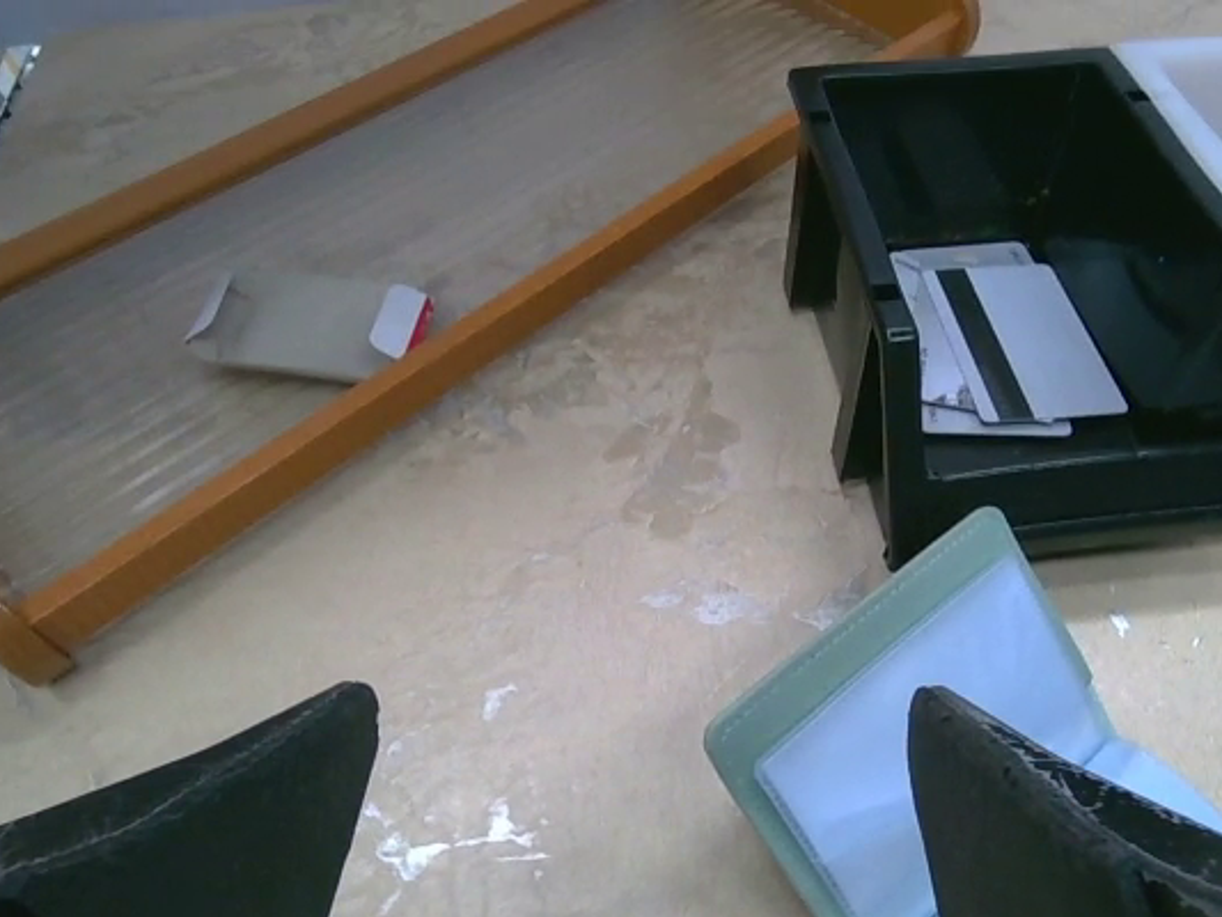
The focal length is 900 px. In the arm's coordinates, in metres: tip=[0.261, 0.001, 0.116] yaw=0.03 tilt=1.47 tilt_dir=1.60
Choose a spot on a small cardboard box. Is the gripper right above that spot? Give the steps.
Small cardboard box: pixel (285, 322)
Where the gripper would land: (670, 890)
Gap right in the image ≈ -0.146 m
Gap up in the image ≈ 0.204 m
Image right, in the arm's axes = (cos(yaw), sin(yaw)) = (cos(0.03), sin(0.03)) = (1.000, 0.030)
Image up, in the arm's axes = (-sin(yaw), cos(yaw)) = (-0.030, 1.000)
Move = gap right × image right + gap up × image up = -0.146 × (1.000, 0.030) + 0.204 × (-0.030, 1.000) = (-0.152, 0.200) m
Goal = tip + move = (0.261, 0.001) + (-0.152, 0.200) = (0.109, 0.201) m
Distance to move = √((-0.152)² + 0.200²) = 0.251 m
Lined up (within 0.02 m)? 0.251 ≥ 0.02, so no
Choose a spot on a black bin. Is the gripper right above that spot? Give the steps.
Black bin: pixel (1044, 150)
Where the gripper would land: (670, 890)
Gap right in the image ≈ 0.146 m
Gap up in the image ≈ 0.262 m
Image right, in the arm's axes = (cos(yaw), sin(yaw)) = (cos(0.03), sin(0.03)) = (1.000, 0.030)
Image up, in the arm's axes = (-sin(yaw), cos(yaw)) = (-0.030, 1.000)
Move = gap right × image right + gap up × image up = 0.146 × (1.000, 0.030) + 0.262 × (-0.030, 1.000) = (0.138, 0.266) m
Goal = tip + move = (0.261, 0.001) + (0.138, 0.266) = (0.399, 0.267) m
Distance to move = √(0.138² + 0.266²) = 0.300 m
Lined up (within 0.02 m)? 0.300 ≥ 0.02, so no
